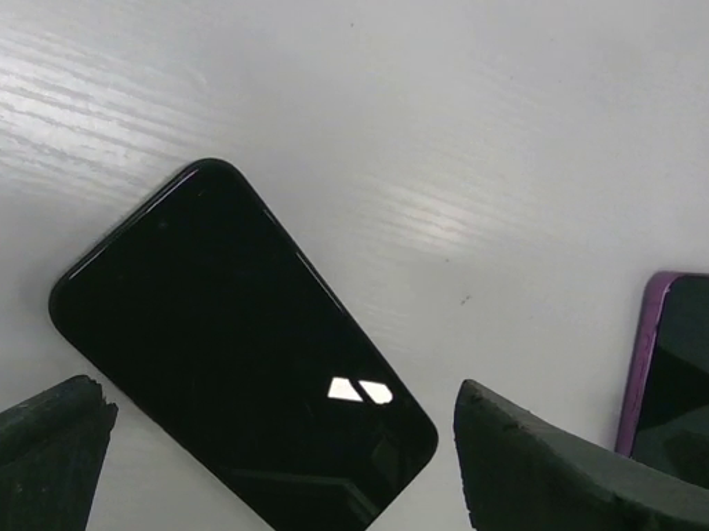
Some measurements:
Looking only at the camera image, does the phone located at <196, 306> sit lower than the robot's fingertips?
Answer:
No.
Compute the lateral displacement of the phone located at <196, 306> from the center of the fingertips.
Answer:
Probably 0.027 meters to the left.
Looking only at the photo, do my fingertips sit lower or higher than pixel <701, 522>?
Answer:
In the photo, the fingertips appear higher than pixel <701, 522>.
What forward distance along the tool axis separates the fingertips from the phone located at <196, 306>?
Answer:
The phone located at <196, 306> is 0.041 meters ahead.
